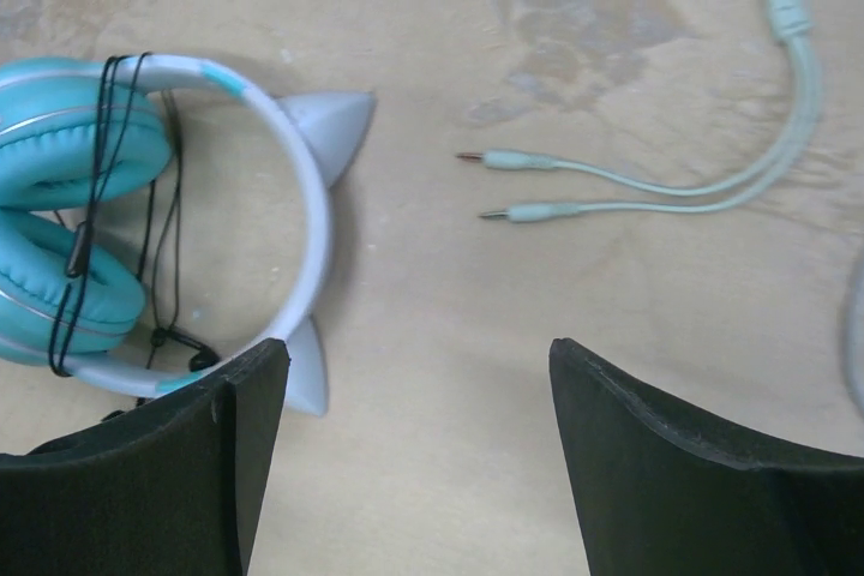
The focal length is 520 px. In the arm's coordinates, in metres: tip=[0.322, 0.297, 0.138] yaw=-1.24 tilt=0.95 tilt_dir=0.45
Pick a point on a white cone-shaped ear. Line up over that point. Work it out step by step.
White cone-shaped ear: at (330, 114)
Where the gripper would land: (459, 335)
Error right in the picture ≈ -0.064 m
Error up in the picture ≈ 0.111 m
Picture right, in the arm's axes = (cos(yaw), sin(yaw)) = (cos(-1.24), sin(-1.24)) = (0.325, -0.946)
Picture up, in the arm's axes = (-sin(yaw), cos(yaw)) = (0.946, 0.325)
Move = error right × picture right + error up × picture up = -0.064 × (0.325, -0.946) + 0.111 × (0.946, 0.325) = (0.084, 0.097) m
New position = tip + move = (0.322, 0.297) + (0.084, 0.097) = (0.406, 0.394) m
Length of the move = √(0.084² + 0.097²) = 0.128 m
Lined up already (within 0.02 m)? 0.128 ≥ 0.02, so no
